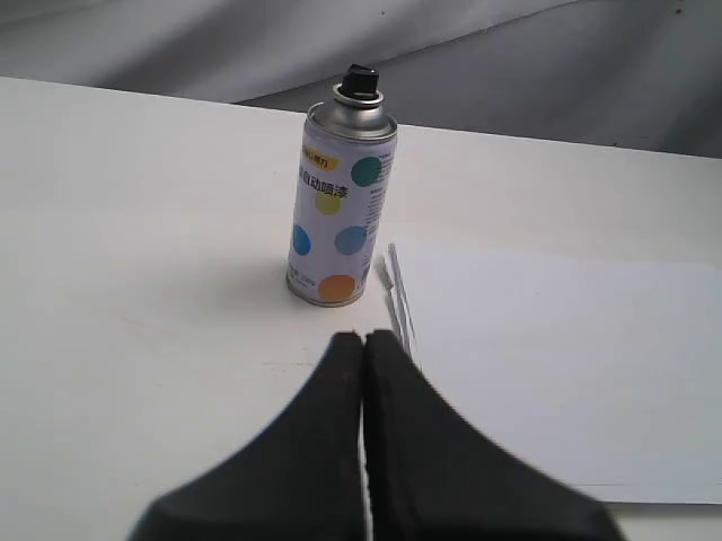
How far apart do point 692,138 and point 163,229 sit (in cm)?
105.9

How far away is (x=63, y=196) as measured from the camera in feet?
1.487

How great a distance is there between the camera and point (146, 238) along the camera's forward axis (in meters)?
0.424

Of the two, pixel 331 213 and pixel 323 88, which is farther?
pixel 323 88

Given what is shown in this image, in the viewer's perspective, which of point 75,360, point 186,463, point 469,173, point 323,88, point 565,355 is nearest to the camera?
point 186,463

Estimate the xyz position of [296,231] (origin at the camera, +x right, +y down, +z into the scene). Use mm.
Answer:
(-43, -10, 374)

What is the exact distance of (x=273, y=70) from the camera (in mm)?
876

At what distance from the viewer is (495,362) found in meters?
0.371

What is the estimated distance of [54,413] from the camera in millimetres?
292

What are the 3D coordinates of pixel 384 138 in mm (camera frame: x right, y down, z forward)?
(15, -64, 330)

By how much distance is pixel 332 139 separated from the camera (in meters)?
0.324

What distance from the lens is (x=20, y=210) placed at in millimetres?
429

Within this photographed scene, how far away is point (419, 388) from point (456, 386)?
0.265 meters

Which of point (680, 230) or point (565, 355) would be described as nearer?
point (565, 355)

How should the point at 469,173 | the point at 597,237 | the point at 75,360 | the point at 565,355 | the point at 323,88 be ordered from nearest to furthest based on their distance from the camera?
the point at 75,360 < the point at 565,355 < the point at 597,237 < the point at 469,173 < the point at 323,88

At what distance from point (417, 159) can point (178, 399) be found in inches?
15.45

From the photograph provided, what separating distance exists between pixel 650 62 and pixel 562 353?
31.66 inches

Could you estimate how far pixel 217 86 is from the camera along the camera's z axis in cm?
87.5

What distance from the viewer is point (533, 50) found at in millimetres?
936

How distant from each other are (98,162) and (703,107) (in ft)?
3.469

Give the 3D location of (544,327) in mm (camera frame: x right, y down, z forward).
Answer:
(136, 60, 409)

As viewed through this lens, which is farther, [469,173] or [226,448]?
[469,173]

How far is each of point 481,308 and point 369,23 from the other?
1.948 feet
